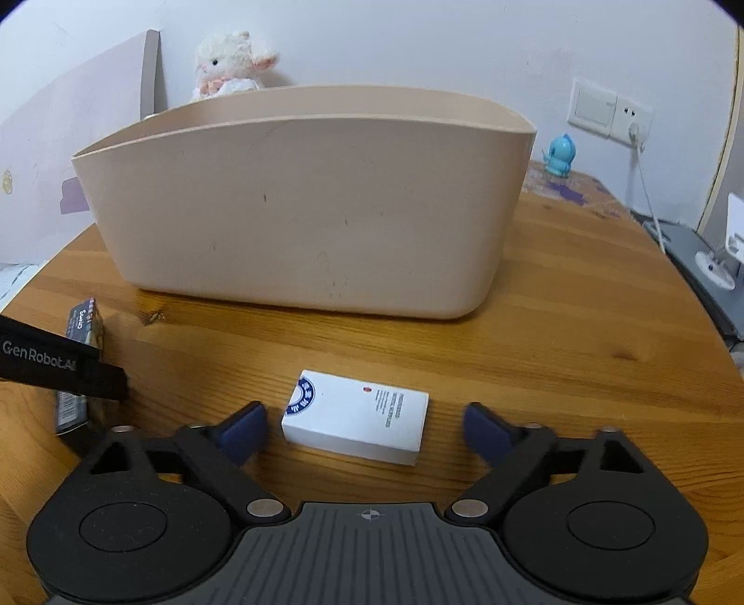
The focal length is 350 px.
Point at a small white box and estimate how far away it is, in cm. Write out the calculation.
Position in the image: (355, 421)
Opposite edges: (287, 405), (423, 431)
Size in the image = √((423 - 287)² + (431 - 405)²) = 138 px
Actual size ≈ 5.9 cm
Depth = focal length · actual size / size in the image = 350 · 5.9 / 138 = 15.0 cm
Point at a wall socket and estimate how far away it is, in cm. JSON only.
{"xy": [609, 111], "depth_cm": 41.1}
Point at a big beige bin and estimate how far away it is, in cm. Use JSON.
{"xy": [306, 209], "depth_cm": 14.3}
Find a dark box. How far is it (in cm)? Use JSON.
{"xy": [83, 320], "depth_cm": 16.8}
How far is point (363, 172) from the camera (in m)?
0.127
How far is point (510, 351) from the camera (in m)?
0.191
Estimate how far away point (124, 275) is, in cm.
20.2
